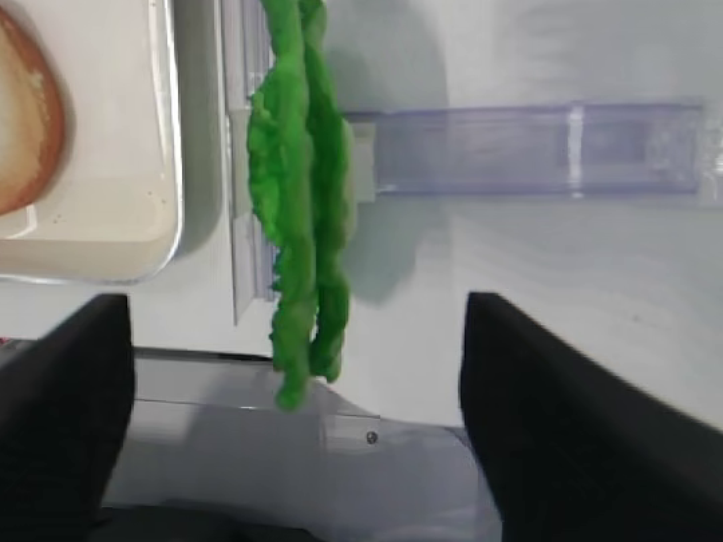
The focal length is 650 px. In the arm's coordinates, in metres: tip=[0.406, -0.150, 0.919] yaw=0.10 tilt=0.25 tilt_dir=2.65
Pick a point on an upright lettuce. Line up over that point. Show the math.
Upright lettuce: pixel (303, 175)
Going straight down, the gripper lands at: (317, 291)
Offset right in the picture ≈ -0.003 m
Offset up in the picture ≈ 0.025 m
Picture right, in the arm's axes = (cos(yaw), sin(yaw)) = (cos(0.10), sin(0.10)) = (0.995, 0.100)
Picture up, in the arm's axes = (-sin(yaw), cos(yaw)) = (-0.100, 0.995)
Move = offset right × picture right + offset up × picture up = -0.003 × (0.995, 0.100) + 0.025 × (-0.100, 0.995) = (-0.005, 0.025) m
New position = tip + move = (0.406, -0.150) + (-0.005, 0.025) = (0.401, -0.125) m
Length of the move = √((-0.005)² + 0.025²) = 0.025 m
Lined up to begin with (within 0.02 m)? 0.025 ≥ 0.02, so no
